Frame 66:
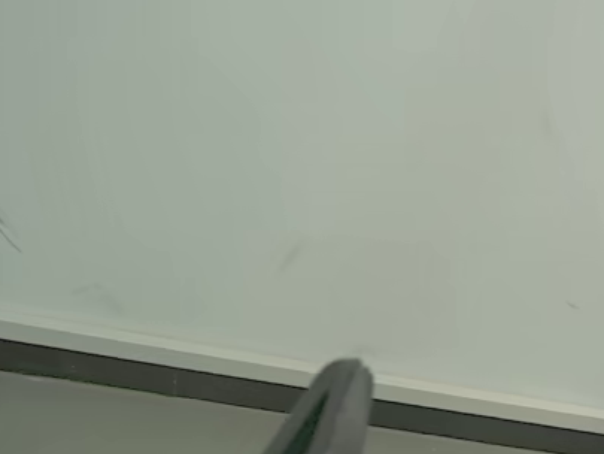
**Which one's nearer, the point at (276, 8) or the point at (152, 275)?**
It's the point at (276, 8).

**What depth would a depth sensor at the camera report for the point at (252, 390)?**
It's 31.3 inches away.

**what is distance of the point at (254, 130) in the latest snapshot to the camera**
26.6 inches or so.

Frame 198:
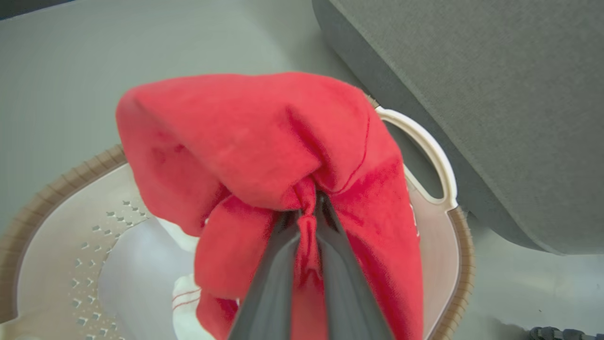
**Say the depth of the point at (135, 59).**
About 12.9 inches from the camera.

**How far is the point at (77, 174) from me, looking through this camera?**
Depth: 5.4 inches.

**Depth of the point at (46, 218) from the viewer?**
5.2 inches, roughly.

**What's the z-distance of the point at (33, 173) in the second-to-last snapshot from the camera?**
Somewhere near 28.9 inches.

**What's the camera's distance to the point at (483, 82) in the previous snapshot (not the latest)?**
Approximately 24.1 inches.

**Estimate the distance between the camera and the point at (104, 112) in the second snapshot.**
Estimated at 11.5 inches.

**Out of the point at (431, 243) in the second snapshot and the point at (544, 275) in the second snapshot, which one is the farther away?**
The point at (544, 275) in the second snapshot, by depth.

